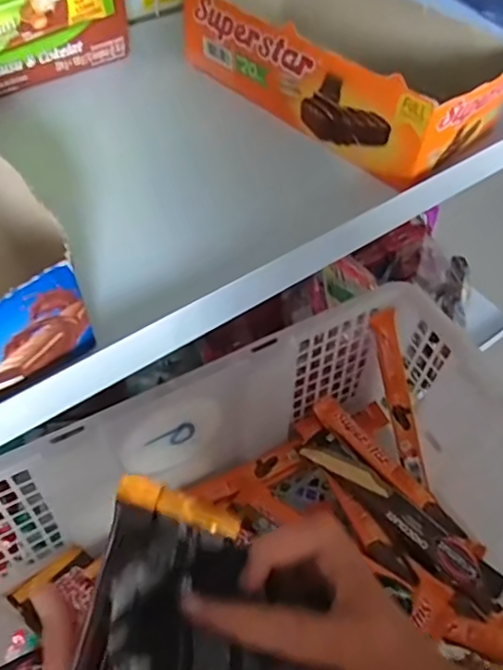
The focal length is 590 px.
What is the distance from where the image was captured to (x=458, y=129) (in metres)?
0.352

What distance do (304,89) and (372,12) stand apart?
11.0cm

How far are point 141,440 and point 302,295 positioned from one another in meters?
0.218

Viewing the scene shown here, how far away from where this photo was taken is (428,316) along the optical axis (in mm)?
510

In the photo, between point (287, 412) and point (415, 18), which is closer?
point (415, 18)

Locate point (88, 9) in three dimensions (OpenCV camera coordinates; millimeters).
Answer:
(-111, -222, 400)

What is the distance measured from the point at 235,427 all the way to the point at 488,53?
0.350 metres

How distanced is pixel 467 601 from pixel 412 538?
0.217 ft

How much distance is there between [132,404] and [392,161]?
9.84 inches

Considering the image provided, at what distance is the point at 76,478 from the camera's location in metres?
0.455

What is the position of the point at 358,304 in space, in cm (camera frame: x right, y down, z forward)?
(9.6, -2.7, 52.4)

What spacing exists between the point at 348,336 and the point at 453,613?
244mm

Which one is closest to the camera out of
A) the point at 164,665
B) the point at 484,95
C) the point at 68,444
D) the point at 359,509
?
the point at 164,665

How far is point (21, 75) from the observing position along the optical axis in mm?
405

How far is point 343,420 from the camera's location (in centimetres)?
56.4

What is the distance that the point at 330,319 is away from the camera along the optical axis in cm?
51.5

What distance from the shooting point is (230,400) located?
1.627 feet

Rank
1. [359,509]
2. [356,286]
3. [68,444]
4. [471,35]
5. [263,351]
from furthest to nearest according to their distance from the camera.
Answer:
[356,286] → [359,509] → [263,351] → [68,444] → [471,35]

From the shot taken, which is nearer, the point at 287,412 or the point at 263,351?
the point at 263,351

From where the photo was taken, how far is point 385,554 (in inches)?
20.47

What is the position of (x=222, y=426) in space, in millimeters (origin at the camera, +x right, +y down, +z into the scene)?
(-25, 80, 519)

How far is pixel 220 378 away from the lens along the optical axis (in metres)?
0.470

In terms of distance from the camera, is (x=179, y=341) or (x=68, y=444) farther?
(x=68, y=444)
